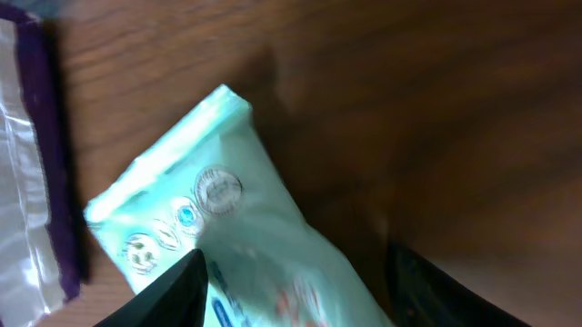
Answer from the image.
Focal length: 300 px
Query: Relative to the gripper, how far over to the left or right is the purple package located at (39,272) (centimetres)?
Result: 10.4cm to the left
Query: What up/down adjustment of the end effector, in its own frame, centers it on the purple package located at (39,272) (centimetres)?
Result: 2.1cm down
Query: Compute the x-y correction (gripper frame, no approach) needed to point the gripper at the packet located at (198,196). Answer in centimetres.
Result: 2.8cm to the left, 2.3cm up
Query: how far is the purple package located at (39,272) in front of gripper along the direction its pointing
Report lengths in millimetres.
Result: ~19mm
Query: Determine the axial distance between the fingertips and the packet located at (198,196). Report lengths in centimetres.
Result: ~0.8cm
